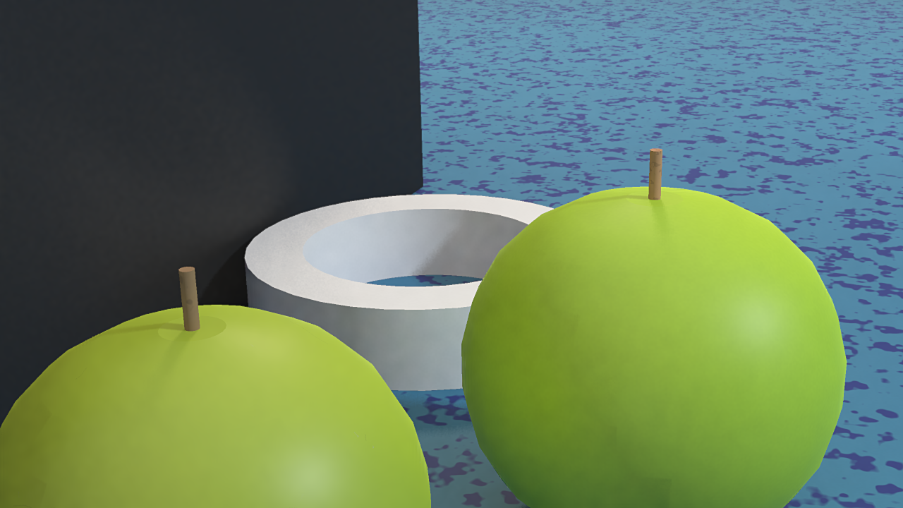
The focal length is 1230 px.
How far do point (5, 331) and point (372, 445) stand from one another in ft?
0.46

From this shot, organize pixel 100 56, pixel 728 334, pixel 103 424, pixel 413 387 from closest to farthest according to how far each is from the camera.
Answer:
pixel 103 424 < pixel 728 334 < pixel 100 56 < pixel 413 387

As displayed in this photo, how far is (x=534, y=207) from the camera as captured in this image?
1.373 feet

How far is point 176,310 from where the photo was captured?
212 millimetres

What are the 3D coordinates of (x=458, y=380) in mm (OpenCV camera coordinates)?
(2, 35, 339)

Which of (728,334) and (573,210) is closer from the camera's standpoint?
(728,334)

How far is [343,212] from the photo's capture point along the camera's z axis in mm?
418

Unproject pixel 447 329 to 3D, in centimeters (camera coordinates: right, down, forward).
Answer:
(-0.1, 2.1, 33.3)

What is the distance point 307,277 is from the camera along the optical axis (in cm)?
35.7

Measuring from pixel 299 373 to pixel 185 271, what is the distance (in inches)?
0.96

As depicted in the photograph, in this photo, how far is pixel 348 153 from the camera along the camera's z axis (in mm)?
461

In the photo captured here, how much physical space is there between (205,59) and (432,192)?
0.578ft

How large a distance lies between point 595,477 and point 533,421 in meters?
0.01

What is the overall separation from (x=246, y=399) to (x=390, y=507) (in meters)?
0.03

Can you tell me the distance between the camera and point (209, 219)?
0.37 m

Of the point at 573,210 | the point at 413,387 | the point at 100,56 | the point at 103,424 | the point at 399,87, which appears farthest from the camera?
the point at 399,87

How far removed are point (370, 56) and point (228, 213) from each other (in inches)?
4.46

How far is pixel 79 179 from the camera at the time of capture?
12.36 inches

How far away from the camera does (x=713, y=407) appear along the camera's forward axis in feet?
0.73

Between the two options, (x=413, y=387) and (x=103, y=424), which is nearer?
(x=103, y=424)

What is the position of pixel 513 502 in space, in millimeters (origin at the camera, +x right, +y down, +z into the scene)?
(14, 57, 282)

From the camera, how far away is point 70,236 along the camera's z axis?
31.3 centimetres
